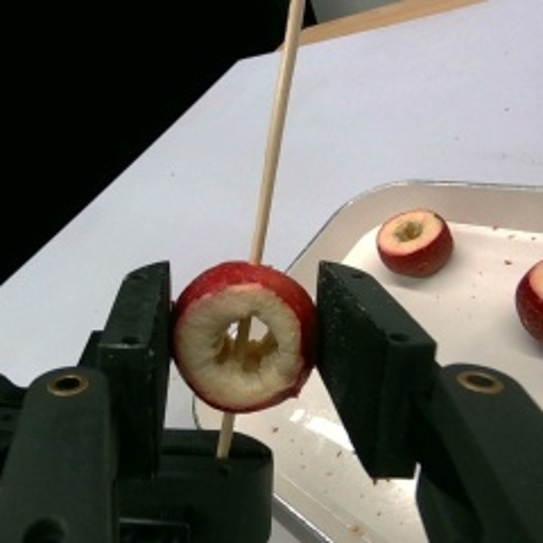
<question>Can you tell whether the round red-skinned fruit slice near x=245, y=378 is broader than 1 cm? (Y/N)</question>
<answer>Y</answer>
